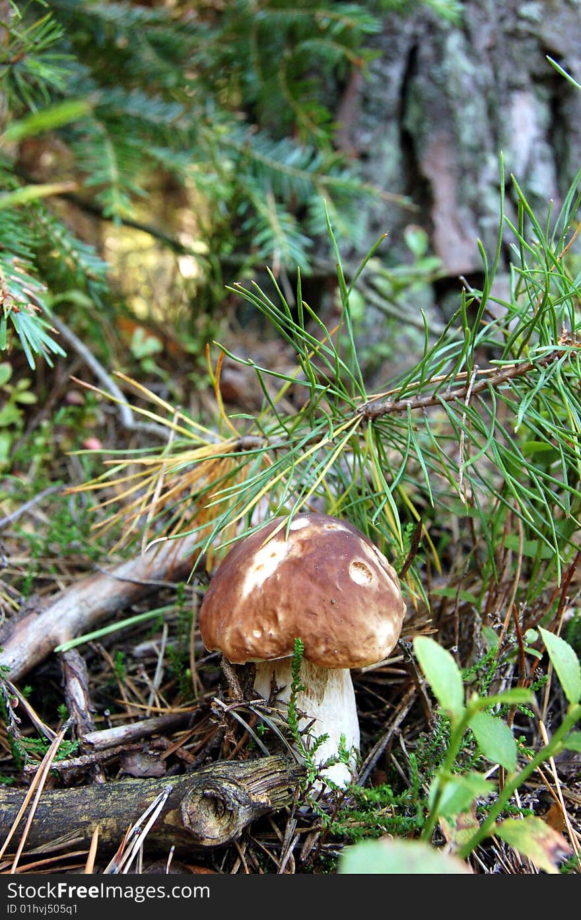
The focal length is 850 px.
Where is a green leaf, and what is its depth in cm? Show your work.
Pixel: (397, 859)
Edge pixels: (339, 856), (465, 863)
Span in the image = √((465 - 339)² + (863 - 856)²) = 126 px
Real span ≈ 3.0 cm
Depth = focal length × real span / span in the image = 850 × 3.0 / 126 = 20.2 cm
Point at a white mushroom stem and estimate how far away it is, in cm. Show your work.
Pixel: (318, 707)
Edge pixels: (281, 658), (355, 765)
Span in the image = √((355 - 281)² + (765 - 658)²) = 130 px
Real span ≈ 5.1 cm
Depth = focal length × real span / span in the image = 850 × 5.1 / 130 = 33.3 cm
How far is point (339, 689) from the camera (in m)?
0.341
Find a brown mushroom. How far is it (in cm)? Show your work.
Pixel: (308, 609)
Edge pixels: (276, 519), (350, 778)
Span in the image = √((350 - 276)² + (778 - 519)²) = 269 px
Real span ≈ 9.9 cm
Depth = focal length × real span / span in the image = 850 × 9.9 / 269 = 31.3 cm
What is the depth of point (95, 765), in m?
0.338
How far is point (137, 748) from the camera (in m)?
0.353
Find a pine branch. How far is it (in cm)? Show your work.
Pixel: (461, 392)
Edge pixels: (361, 414), (580, 346)
Span in the image = √((580 - 361)² + (414 - 346)²) = 229 px
Real span ≈ 9.0 cm
Depth = focal length × real span / span in the image = 850 × 9.0 / 229 = 33.4 cm
